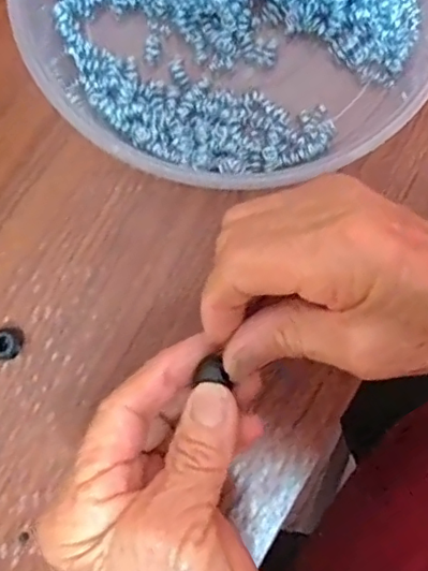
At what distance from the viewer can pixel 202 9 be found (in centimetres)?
31.9

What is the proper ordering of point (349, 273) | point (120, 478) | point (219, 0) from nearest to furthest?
point (349, 273) < point (120, 478) < point (219, 0)

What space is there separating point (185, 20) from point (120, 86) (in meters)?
0.051

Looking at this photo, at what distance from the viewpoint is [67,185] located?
33.5cm

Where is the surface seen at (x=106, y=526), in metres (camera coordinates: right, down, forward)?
(-0.035, 0.080, 0.219)

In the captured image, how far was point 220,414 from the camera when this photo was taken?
234mm

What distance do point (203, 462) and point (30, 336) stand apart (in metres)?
0.139

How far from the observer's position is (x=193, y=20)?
322mm

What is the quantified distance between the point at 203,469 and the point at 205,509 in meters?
0.013

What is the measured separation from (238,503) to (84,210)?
169 mm

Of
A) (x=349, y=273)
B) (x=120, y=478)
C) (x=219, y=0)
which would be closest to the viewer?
(x=349, y=273)

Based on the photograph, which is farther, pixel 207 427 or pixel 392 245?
pixel 207 427

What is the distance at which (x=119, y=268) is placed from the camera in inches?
13.02

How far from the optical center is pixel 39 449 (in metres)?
0.322

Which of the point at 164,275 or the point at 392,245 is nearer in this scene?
the point at 392,245

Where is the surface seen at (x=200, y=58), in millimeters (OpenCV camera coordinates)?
(-8, -125, 325)

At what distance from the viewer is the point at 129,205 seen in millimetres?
330

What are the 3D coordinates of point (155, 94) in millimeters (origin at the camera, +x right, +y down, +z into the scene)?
(-32, -102, 320)

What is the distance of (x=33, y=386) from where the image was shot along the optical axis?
1.065 ft

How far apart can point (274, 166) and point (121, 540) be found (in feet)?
0.612

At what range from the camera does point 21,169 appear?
33.8 cm

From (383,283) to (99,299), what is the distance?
7.16 inches

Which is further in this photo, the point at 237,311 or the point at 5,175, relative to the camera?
the point at 5,175
